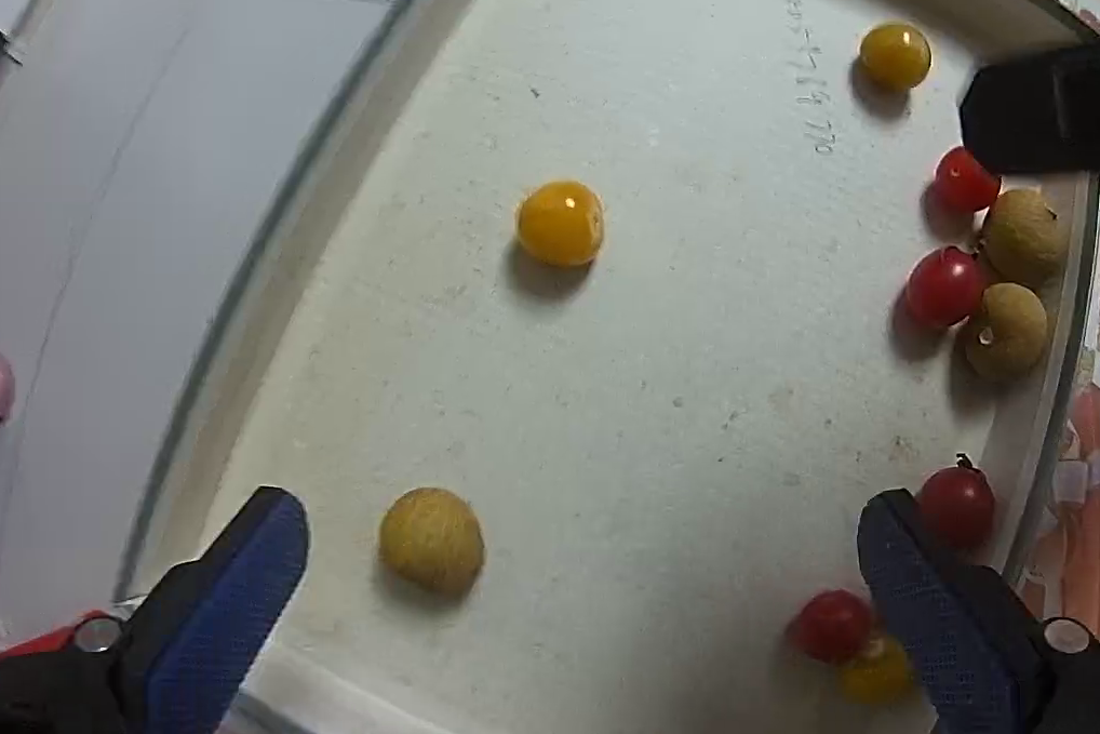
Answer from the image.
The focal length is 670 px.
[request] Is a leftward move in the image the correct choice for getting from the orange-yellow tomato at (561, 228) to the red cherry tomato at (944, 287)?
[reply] no
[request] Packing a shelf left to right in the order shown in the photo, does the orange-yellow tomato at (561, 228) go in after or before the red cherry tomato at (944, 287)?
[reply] before
